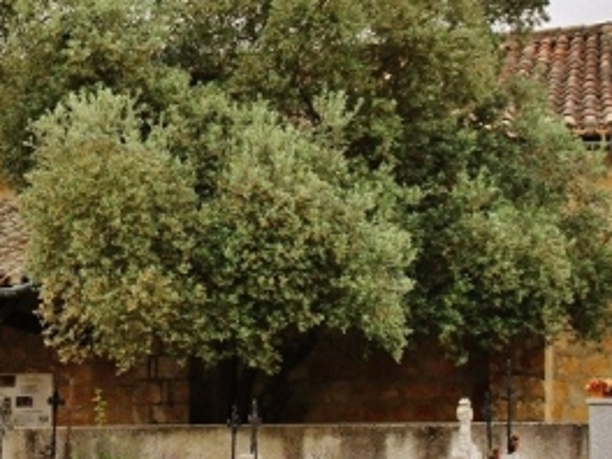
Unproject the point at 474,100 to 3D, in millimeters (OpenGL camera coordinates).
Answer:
(1969, 1516, -24877)

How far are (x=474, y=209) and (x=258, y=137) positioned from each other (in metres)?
2.95

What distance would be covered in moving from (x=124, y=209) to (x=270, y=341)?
2339 mm

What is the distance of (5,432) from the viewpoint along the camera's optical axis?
2488 cm

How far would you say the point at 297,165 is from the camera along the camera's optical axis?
22525 mm

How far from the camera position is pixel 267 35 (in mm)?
23769

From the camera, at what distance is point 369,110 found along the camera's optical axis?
24.3 metres

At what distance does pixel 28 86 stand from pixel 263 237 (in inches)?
145

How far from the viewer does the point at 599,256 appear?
2483 centimetres

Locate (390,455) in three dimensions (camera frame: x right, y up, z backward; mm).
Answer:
(910, -2453, -23149)

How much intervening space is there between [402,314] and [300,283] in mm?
1203

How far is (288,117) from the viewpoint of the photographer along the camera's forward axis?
2431 cm

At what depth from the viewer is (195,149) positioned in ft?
76.0

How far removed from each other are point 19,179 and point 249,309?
389 cm

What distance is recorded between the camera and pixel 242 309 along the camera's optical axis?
22.6 metres

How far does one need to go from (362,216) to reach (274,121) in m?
1.54

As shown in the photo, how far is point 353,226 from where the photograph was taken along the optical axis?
2247 cm

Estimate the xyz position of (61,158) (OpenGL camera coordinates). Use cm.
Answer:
(-262, 75, -2239)
